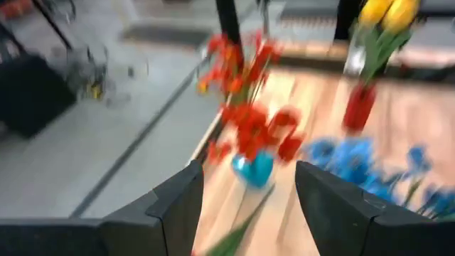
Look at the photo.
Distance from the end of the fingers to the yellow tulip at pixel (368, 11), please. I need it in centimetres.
About 40.8 cm.

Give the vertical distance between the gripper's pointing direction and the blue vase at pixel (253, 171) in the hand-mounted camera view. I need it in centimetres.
17.8 cm down in the tool frame.

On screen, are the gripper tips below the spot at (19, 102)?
Yes.

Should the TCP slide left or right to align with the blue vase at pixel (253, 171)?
right

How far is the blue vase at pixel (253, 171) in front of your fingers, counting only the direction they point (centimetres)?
Still 30.4 cm.

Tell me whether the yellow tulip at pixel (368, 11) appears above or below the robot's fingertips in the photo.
In the photo, the yellow tulip at pixel (368, 11) is above the robot's fingertips.

